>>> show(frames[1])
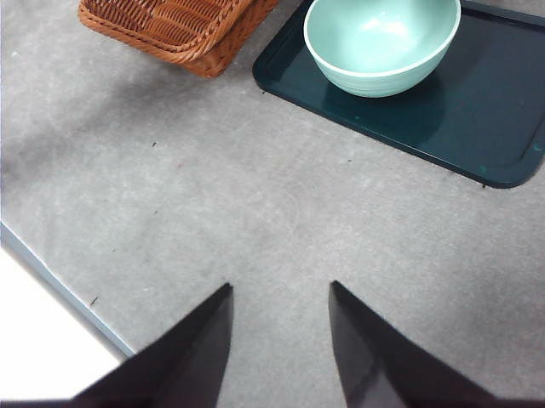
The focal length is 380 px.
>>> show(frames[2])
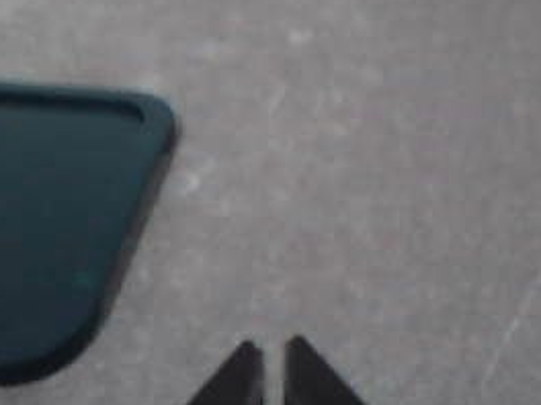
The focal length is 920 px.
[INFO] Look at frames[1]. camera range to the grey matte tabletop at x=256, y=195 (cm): 33.5
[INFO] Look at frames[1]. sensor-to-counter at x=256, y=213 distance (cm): 32.7
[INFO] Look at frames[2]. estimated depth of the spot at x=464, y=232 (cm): 33.9
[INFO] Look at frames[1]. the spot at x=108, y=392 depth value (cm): 6.8
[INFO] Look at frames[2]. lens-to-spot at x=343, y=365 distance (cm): 28.5
